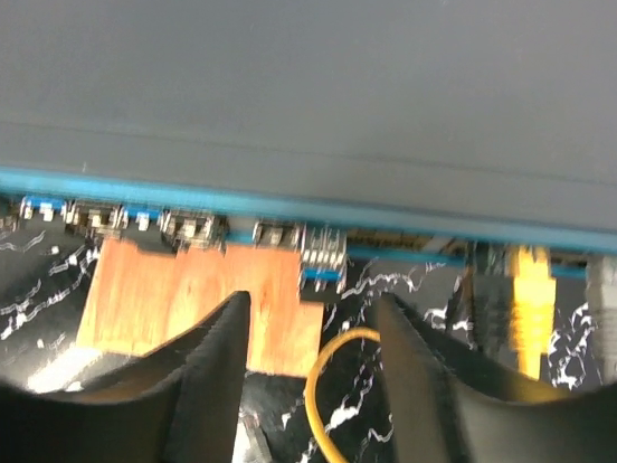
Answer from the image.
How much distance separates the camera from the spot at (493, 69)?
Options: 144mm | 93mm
144mm

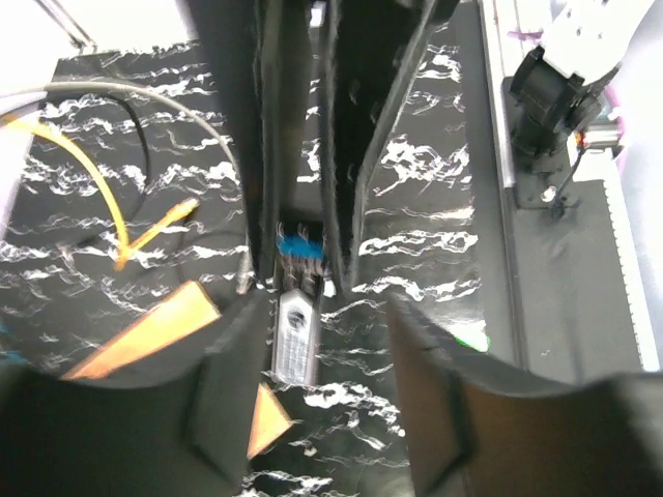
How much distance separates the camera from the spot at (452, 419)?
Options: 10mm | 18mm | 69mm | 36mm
69mm

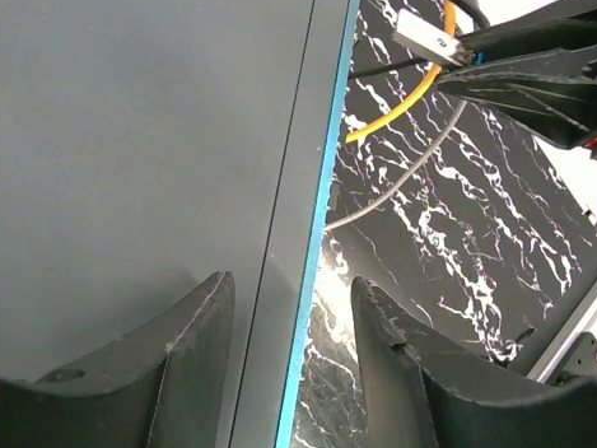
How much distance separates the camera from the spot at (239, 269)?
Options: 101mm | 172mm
172mm

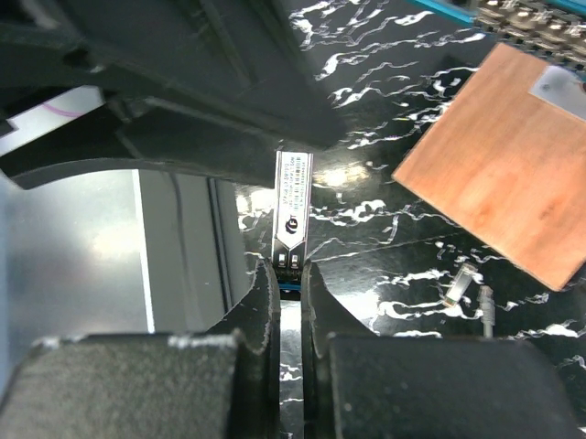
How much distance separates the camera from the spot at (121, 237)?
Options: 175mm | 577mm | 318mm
577mm

